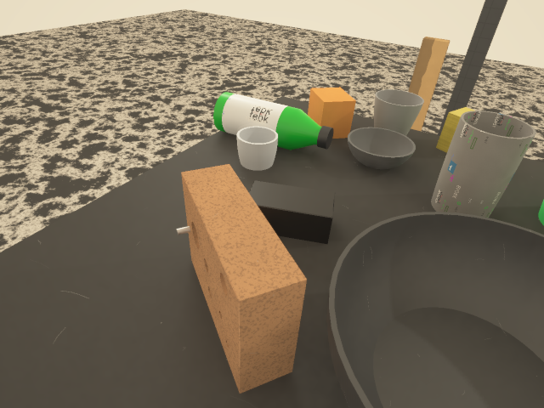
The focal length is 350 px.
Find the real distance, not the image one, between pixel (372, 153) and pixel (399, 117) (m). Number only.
0.06
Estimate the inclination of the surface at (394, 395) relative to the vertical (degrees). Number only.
90
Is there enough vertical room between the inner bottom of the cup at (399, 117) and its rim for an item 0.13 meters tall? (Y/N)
N
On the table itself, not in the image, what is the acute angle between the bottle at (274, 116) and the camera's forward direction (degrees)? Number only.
65
